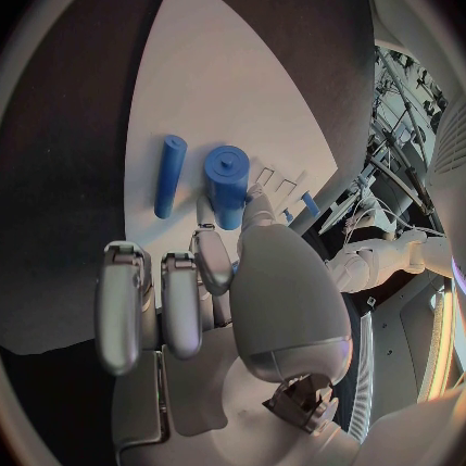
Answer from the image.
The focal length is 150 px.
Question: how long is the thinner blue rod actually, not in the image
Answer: Roughly 48 mm at its longest.

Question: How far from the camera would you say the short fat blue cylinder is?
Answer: Somewhere near 93 mm.

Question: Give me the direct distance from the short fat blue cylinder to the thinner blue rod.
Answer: That's roughly 38 mm.

